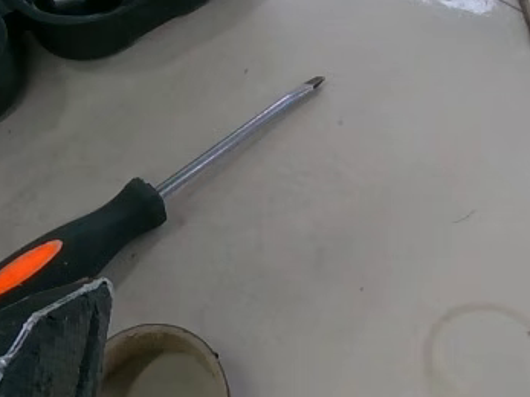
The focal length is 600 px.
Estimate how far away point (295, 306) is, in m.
0.213
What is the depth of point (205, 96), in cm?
26.3
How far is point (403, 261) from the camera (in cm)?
22.0
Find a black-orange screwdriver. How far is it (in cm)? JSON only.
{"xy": [74, 252], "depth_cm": 21.0}
